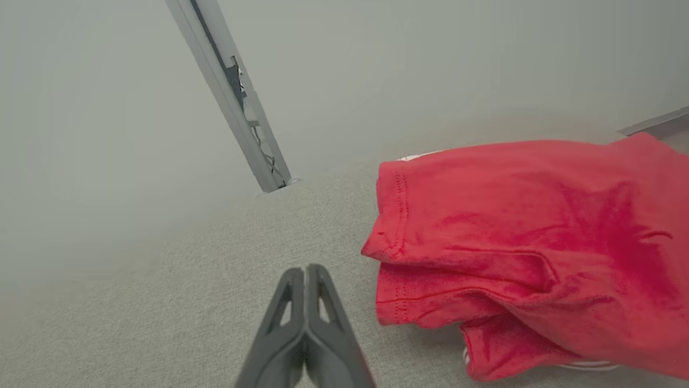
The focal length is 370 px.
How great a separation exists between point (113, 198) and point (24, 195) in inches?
7.04

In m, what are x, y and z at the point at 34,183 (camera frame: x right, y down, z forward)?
(-0.632, -0.027, 0.677)

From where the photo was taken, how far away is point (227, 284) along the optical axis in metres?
0.32

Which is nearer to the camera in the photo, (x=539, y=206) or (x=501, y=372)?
(x=501, y=372)

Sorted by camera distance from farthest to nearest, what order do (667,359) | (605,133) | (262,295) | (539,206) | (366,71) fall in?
(366,71)
(605,133)
(262,295)
(539,206)
(667,359)

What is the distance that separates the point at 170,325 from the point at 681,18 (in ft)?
3.54

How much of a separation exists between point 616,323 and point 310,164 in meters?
0.68

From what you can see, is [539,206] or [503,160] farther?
[503,160]

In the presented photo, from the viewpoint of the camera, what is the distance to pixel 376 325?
0.24 metres

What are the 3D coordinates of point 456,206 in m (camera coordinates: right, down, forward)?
(0.064, 0.008, 0.222)

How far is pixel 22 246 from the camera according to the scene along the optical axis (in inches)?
28.36

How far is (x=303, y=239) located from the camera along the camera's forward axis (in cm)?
35.2

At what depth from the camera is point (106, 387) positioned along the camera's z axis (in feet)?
0.83

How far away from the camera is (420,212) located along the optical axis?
0.24 meters

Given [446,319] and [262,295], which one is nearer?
[446,319]

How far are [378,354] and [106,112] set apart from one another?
69.2 cm

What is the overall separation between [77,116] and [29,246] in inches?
13.30

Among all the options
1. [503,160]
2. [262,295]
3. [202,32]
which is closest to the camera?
[503,160]

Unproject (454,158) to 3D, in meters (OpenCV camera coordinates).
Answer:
(0.073, -0.024, 0.265)

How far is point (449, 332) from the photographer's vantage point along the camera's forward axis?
0.740 ft

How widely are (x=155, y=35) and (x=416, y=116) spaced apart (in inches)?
20.29

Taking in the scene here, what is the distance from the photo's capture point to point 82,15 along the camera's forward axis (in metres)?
0.59

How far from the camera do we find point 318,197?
1.417 feet
